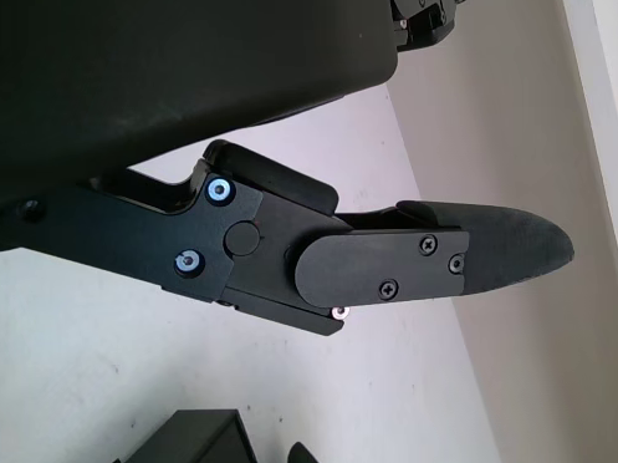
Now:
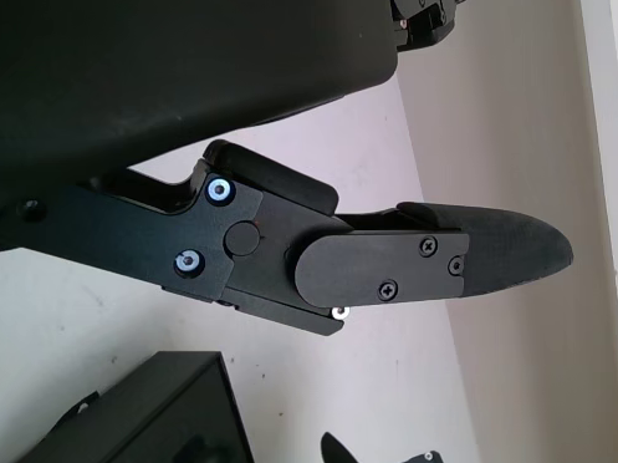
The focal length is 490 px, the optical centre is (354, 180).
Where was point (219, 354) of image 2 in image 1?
[236, 411]
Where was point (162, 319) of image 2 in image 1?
[177, 376]
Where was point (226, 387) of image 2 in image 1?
[246, 442]
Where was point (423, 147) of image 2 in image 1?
[422, 164]
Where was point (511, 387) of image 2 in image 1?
[531, 395]
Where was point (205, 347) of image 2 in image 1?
[222, 404]
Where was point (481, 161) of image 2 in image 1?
[481, 173]
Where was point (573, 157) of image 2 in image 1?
[572, 163]
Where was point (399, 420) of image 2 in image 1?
[421, 443]
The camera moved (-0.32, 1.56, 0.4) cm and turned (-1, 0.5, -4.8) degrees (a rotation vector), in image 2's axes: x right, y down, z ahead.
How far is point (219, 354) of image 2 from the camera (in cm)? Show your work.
Same point in image 1: (236, 411)
Lens distortion: small
Corrected for the turn = (236, 411) rotated by (1, -0.5, 4.8) degrees = (214, 390)
Shift in y = 390 - 354 = 36 px
Pixels from centre = 390 - 180 = 210 px
Depth = (focal length * move down - pixels from centre * move ahead) / shift = (490 * 1.56 - 210 * 0.4) / 36 = (764.4 - 84) / 36 = 680.4 / 36 = 18.9 cm
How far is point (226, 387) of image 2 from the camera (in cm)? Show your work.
Same point in image 1: (246, 442)
Lens distortion: small
Corrected for the turn = (246, 442) rotated by (1, -0.5, 4.8) degrees = (221, 422)
Shift in y = 422 - 387 = 35 px
Pixels from centre = 422 - 180 = 242 px
Depth = (focal length * move down - pixels from centre * move ahead) / shift = (490 * 1.56 - 242 * 0.4) / 35 = (764.4 - 96.8) / 35 = 667.6 / 35 = 19.1 cm
